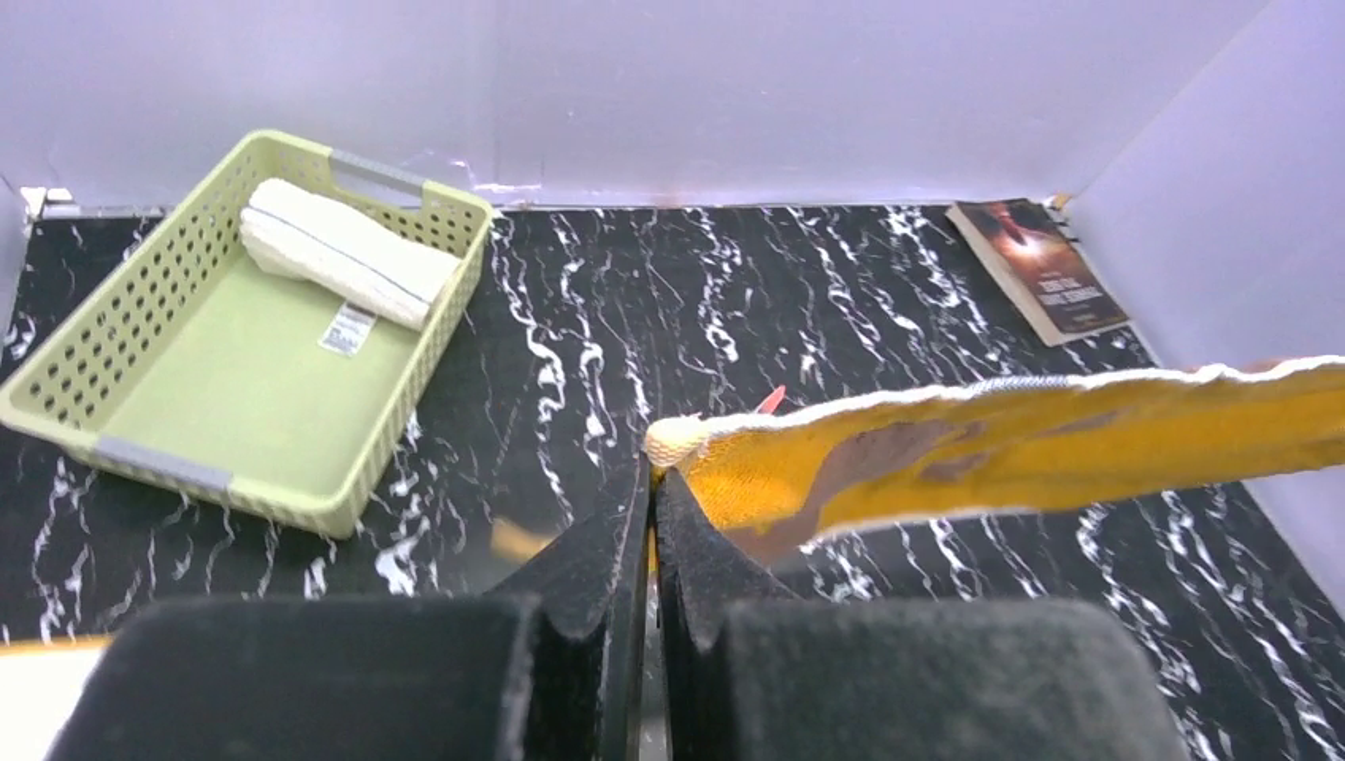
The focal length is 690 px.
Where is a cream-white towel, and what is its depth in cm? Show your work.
Location: (314, 241)
Opposite edges: (241, 213), (441, 291)
Apparent span = √((441 - 241)² + (291 - 213)²) = 215 px
Physical span ≈ 16.2 cm
Distance from the camera = focal length × physical span / apparent span = 690 × 16.2 / 215 = 52.0 cm
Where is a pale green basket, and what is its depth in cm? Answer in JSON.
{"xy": [184, 387], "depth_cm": 50.6}
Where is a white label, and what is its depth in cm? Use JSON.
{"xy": [352, 324], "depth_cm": 56.7}
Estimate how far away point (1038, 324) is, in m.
0.775
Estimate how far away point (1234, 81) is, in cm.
75.2
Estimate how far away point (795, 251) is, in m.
0.753
